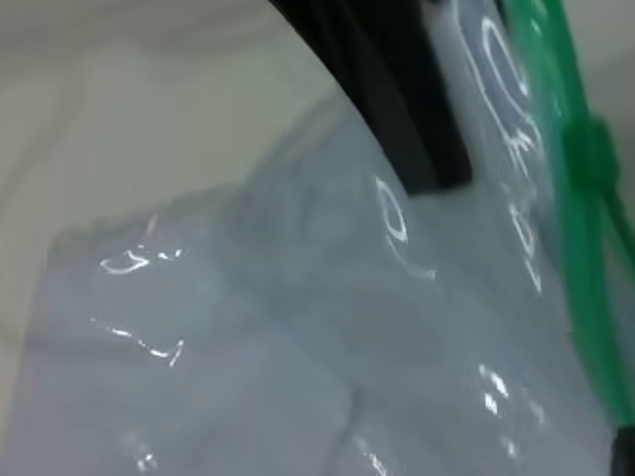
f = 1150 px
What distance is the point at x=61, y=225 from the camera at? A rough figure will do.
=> ~36 cm.
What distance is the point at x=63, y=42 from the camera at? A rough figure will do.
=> ~41 cm.
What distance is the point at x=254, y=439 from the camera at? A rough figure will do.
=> ~30 cm.
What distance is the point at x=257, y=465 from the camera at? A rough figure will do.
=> ~30 cm.
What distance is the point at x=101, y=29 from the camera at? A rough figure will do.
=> ~40 cm.
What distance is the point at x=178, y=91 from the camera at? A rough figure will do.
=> ~38 cm.
